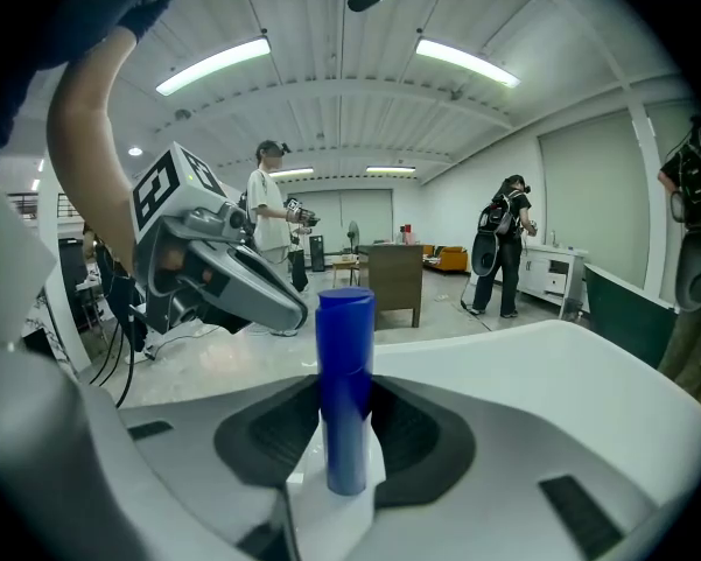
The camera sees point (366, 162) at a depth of 4.18 m.
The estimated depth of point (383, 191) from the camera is 5.18 m.
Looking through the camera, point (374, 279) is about 1.49 m away.
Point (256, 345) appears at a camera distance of 1.41 m.
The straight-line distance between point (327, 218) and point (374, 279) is 4.41 m.
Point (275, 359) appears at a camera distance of 1.23 m.
